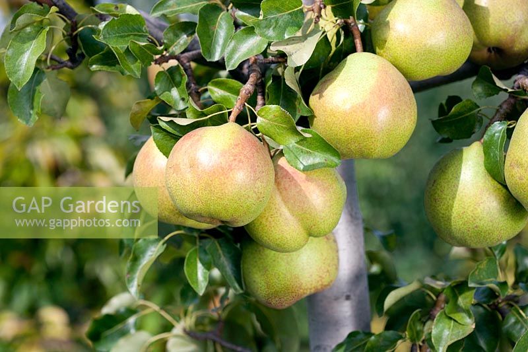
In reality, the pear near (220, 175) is 0.076m wide.
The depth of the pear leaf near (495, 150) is 0.716m.
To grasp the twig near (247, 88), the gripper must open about 0.009m.
